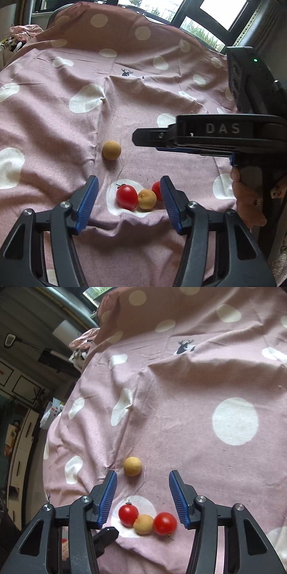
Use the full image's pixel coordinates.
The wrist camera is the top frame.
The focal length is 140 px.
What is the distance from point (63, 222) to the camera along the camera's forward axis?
5.8cm

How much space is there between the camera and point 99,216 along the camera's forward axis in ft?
0.390

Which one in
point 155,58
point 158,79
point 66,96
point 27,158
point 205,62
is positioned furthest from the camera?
point 205,62

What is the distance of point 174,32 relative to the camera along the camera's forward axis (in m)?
0.452

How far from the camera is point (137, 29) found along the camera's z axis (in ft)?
1.336

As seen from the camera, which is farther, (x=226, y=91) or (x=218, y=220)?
(x=226, y=91)

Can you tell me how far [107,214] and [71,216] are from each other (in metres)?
0.065

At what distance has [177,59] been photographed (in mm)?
484

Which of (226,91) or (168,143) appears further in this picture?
(226,91)

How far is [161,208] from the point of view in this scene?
0.570 feet

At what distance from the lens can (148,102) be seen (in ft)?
0.986

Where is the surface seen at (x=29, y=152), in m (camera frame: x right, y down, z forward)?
(-0.157, 0.012, 0.139)

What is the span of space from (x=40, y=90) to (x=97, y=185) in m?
0.228

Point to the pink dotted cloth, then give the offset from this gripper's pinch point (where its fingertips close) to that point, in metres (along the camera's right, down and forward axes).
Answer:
(42, 123), offset (-0.128, -0.064, 0.020)

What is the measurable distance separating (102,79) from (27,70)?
21.7 cm

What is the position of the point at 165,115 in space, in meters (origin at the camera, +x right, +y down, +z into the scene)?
(0.051, -0.066, 0.309)

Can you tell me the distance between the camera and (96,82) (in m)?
0.225

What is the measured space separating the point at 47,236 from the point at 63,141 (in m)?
0.117

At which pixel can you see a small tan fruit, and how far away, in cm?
[147, 199], 15.6 cm
